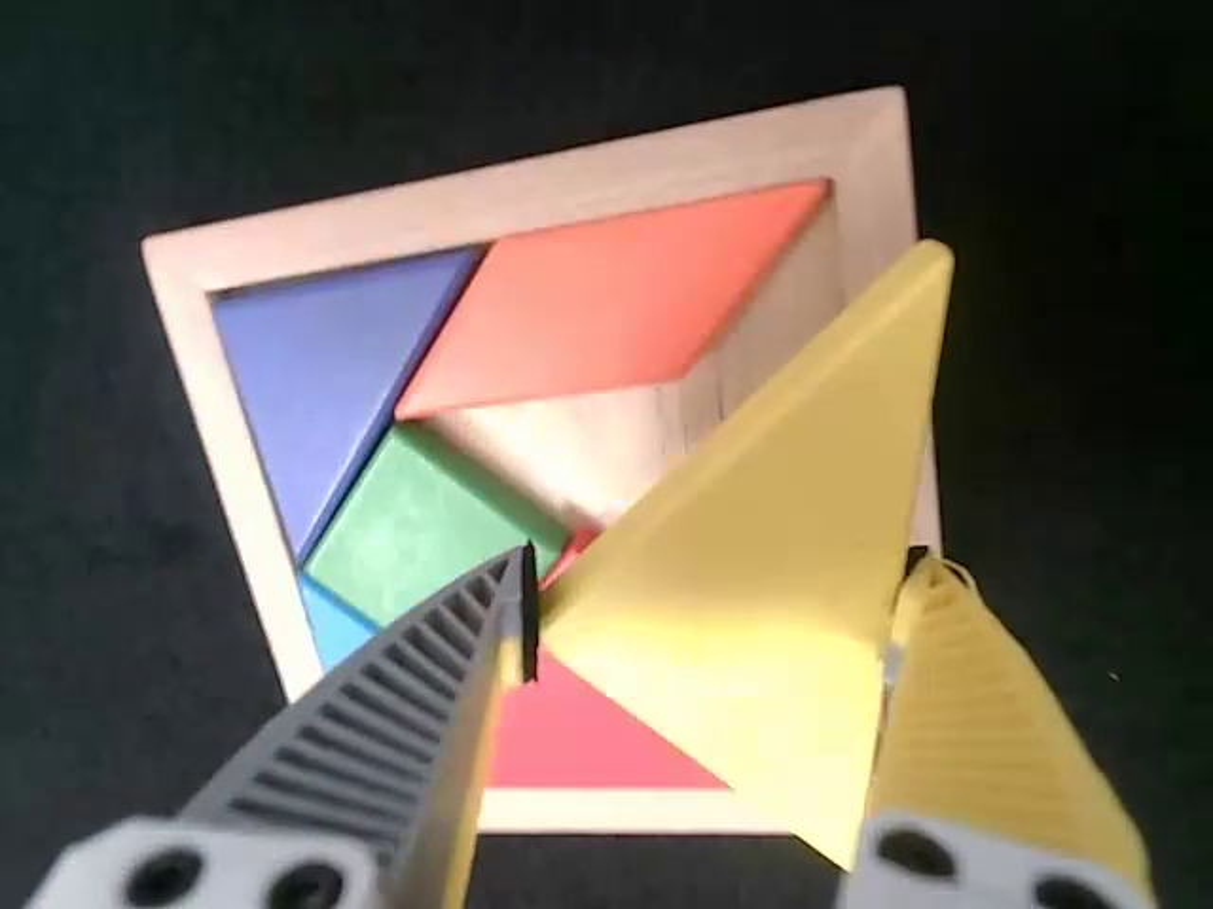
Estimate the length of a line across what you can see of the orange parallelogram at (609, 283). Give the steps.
Actual size ≈ 2.6 cm
Endpoints: (598, 220), (628, 386)
Apparent size = √((628 - 598)² + (386 - 220)²) = 169 px
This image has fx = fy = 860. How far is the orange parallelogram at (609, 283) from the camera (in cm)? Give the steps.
Depth = focal length · actual size / apparent size = 860 · 2.6 / 169 = 13.2 cm
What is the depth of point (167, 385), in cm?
16.1
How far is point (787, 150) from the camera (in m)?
0.12
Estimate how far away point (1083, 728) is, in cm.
14.7
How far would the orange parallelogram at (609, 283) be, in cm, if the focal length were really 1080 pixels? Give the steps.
Depth = focal length · actual size / apparent size = 1080 · 2.6 / 169 = 16.6 cm
